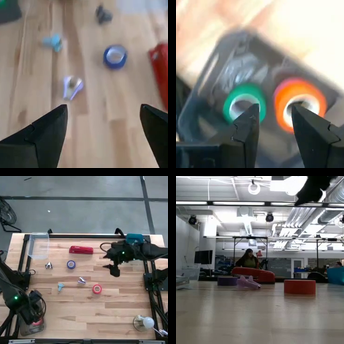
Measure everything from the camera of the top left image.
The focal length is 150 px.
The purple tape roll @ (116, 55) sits 0.319 m from the gripper's fingertips.
